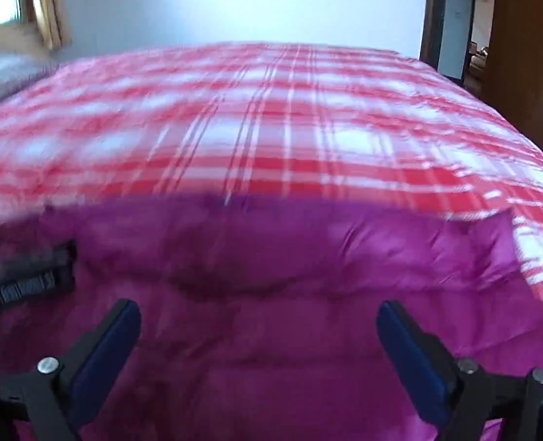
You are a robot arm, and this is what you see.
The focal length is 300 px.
The photo places the jacket located at (x=265, y=301) at a depth of 16 centimeters.
From the camera's viewpoint, the farther of the spot at (x=500, y=142) and the spot at (x=177, y=73) is the spot at (x=177, y=73).
A straight line from the spot at (x=204, y=48) to the jacket located at (x=265, y=301) would be 110 centimeters long.
In camera coordinates, the spot at (x=204, y=48) has a depth of 98 centimeters.
